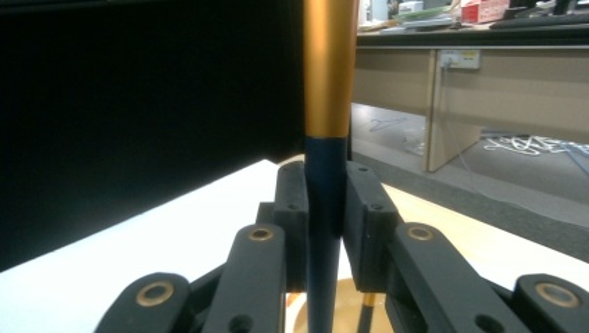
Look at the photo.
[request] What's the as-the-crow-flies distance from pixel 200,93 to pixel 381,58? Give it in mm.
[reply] About 1362 millimeters.
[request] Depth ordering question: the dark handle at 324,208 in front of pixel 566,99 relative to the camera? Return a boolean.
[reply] True
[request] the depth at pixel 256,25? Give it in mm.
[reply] About 650 millimeters.
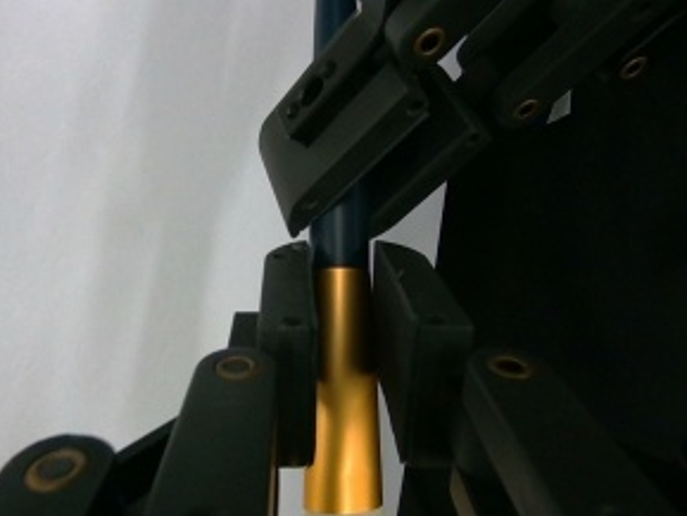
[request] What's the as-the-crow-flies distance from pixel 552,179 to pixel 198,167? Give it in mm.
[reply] About 133 millimeters.
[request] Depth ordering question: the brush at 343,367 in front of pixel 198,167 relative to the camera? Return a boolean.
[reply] True
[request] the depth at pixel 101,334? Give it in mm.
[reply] About 160 millimeters.
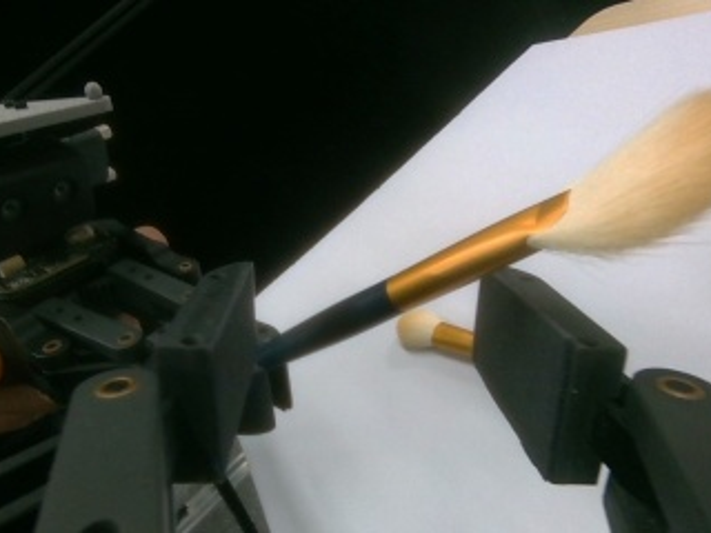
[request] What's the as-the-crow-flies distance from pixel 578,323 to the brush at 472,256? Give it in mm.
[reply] About 22 millimeters.
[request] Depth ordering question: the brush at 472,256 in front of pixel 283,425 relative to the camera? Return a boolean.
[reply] True
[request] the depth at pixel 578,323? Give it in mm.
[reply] About 78 millimeters.
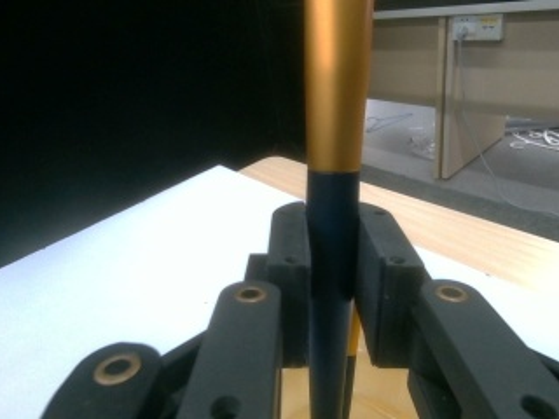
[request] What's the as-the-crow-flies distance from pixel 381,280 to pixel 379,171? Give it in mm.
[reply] About 1899 millimeters.
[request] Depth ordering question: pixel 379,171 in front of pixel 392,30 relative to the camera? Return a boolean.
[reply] False
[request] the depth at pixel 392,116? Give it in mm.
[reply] About 2484 millimeters.
